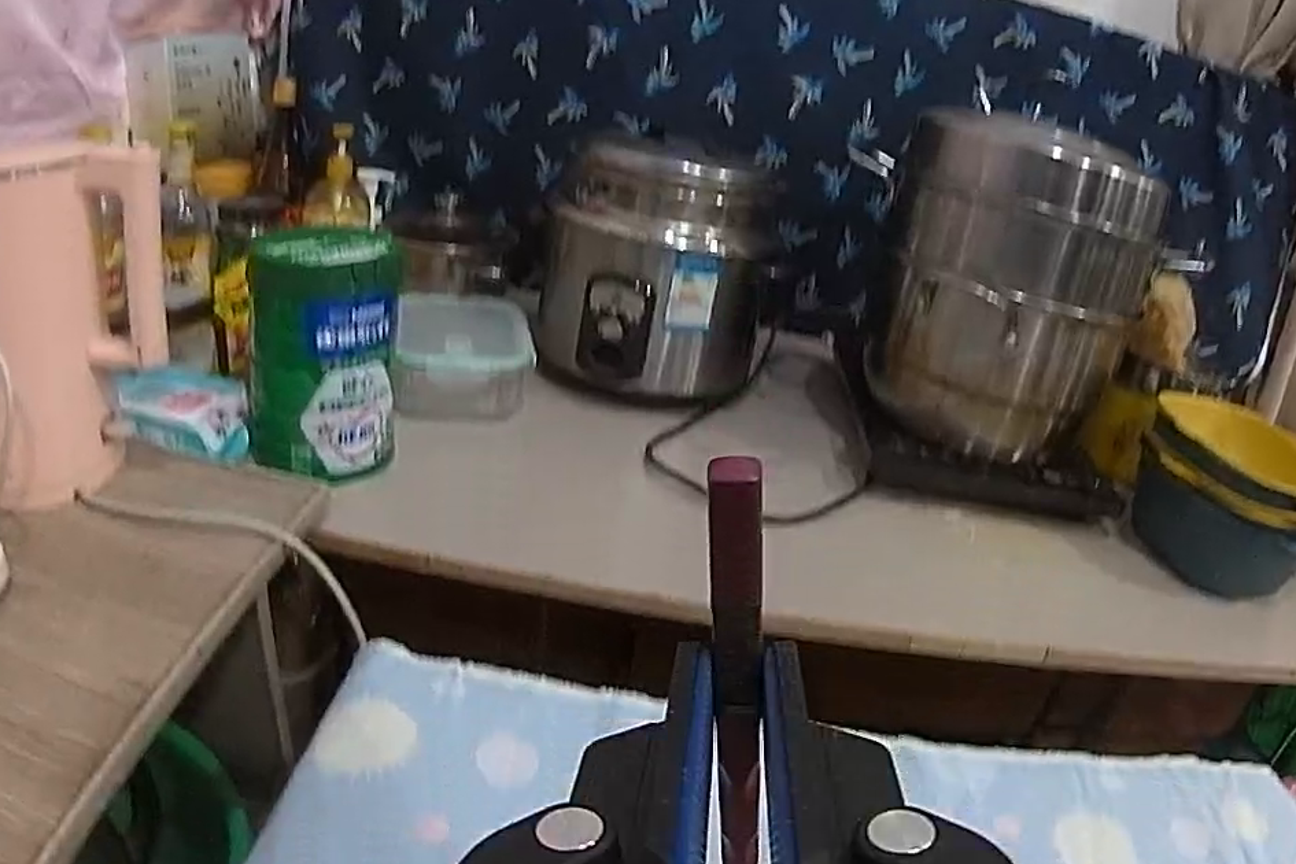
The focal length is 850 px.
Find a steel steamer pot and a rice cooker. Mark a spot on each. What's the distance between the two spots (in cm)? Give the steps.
Steel steamer pot: pixel (1014, 283), depth ≈ 72.5 cm
Rice cooker: pixel (660, 283), depth ≈ 80.3 cm
Difference in the image plane ≈ 32.4 cm
Depth difference = 80.3 − 72.5 = 7.8 cm
Total distance = √(difference in the image plane² + depth difference²) = √(32.4² + 7.8²) = 33.3 cm
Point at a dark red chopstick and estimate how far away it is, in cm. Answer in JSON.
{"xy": [735, 558], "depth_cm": 10.8}
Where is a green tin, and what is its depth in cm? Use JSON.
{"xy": [322, 351], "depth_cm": 56.8}
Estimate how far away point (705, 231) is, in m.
0.806
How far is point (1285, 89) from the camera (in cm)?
97.1
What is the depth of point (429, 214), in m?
0.968
